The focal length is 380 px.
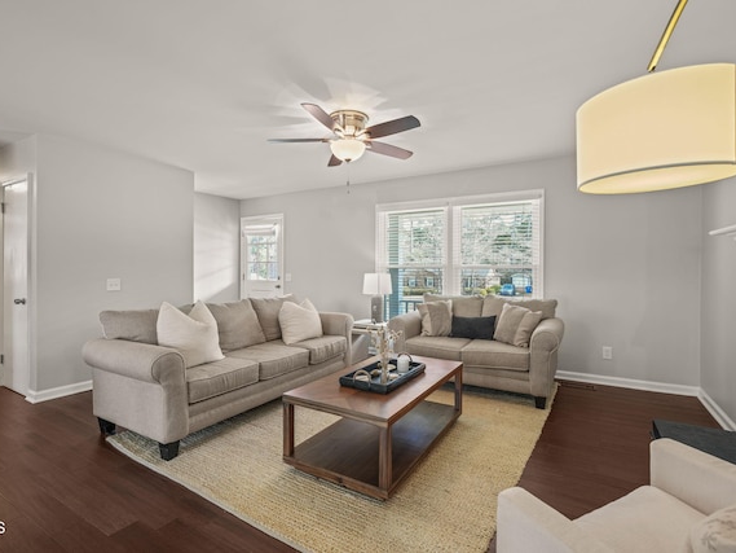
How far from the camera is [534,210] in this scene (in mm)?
4471

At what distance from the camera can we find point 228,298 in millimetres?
6986

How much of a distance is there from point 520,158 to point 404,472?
12.0 ft

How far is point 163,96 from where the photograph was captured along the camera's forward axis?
2.94m

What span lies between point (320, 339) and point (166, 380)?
177 cm

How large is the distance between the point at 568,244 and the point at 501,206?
89 centimetres

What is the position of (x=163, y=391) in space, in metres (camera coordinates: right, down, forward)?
(-1.30, 0.73, 2.47)

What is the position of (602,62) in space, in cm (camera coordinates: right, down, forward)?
(147, -134, 237)

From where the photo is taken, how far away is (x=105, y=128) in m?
3.61

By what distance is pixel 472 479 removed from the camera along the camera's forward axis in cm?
228

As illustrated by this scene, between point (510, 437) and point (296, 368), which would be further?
point (296, 368)

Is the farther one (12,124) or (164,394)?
(12,124)

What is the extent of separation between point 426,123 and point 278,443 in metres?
2.86

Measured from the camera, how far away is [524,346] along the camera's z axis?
3.64 m

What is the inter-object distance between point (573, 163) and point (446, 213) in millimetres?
1542

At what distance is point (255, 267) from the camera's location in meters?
6.99

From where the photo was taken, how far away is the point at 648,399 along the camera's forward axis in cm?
363

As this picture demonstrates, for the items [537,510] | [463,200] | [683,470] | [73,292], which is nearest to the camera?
[537,510]

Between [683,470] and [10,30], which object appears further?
[10,30]

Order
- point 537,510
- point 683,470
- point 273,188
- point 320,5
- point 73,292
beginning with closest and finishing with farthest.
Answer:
point 537,510 → point 683,470 → point 320,5 → point 73,292 → point 273,188

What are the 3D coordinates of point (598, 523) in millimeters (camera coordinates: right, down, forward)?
(759, 813, 1246)

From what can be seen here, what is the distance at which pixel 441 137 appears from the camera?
147 inches

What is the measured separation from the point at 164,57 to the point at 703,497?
3385mm
